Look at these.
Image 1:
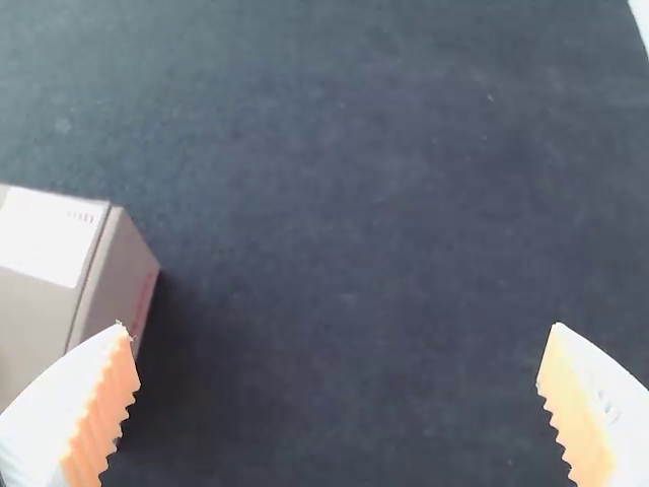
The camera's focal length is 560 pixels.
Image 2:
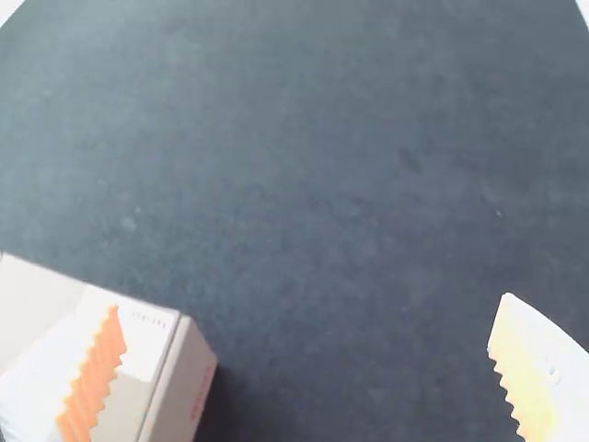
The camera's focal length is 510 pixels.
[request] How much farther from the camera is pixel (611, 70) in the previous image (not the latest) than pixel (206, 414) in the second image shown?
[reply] 8.5 cm
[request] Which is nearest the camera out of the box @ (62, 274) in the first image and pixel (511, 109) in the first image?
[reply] the box @ (62, 274) in the first image
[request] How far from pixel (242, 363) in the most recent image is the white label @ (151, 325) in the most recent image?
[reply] 10.1 cm
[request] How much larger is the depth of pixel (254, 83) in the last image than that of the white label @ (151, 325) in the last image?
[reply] 23.9 cm
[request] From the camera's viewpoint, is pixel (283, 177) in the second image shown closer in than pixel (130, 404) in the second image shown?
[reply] no
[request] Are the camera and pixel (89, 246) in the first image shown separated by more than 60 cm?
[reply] no
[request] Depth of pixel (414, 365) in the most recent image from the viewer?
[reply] 36.7 cm
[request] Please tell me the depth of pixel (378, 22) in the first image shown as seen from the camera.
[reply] 43.7 cm
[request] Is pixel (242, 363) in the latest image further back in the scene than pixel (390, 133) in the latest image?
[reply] no
